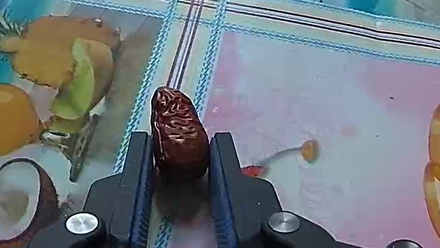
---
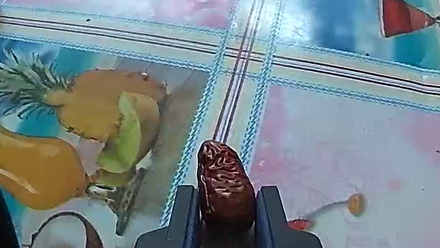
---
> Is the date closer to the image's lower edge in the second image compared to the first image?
Yes.
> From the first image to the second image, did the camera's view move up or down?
Up.
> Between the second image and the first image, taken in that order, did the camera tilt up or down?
Down.
